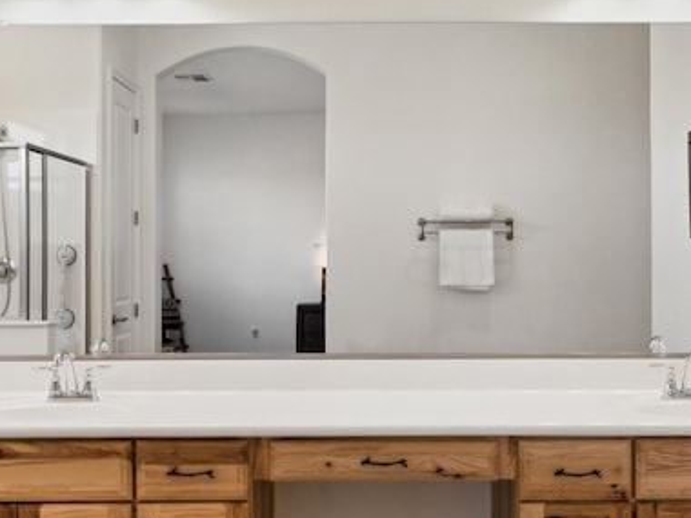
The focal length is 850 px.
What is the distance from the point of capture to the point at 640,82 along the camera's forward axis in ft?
8.12

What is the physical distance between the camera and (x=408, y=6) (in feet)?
8.22

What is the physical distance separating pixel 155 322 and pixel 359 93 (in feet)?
3.00

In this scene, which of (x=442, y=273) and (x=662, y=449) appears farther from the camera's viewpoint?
(x=442, y=273)

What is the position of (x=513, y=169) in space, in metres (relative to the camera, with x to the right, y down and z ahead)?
(0.50, -0.27, 2.50)

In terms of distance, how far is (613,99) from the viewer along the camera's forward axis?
97.9 inches

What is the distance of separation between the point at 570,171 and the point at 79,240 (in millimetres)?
1481

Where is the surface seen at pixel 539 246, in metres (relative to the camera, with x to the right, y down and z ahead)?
(0.58, -0.04, 2.50)

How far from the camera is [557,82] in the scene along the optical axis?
2490mm

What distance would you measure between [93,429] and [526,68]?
1.56 m

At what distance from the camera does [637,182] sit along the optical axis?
248cm

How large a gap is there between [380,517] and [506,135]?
4.02 ft

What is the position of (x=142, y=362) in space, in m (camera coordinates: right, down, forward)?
(-0.60, 0.31, 2.54)

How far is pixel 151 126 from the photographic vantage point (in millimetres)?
2572

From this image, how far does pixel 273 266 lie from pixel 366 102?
0.56m

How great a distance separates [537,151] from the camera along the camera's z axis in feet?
8.20

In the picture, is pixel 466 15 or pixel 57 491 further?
pixel 466 15

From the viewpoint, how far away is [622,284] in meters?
2.49

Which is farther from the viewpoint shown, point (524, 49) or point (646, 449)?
point (524, 49)

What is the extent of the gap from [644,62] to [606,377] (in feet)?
3.08

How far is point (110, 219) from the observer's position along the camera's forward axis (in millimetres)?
2575
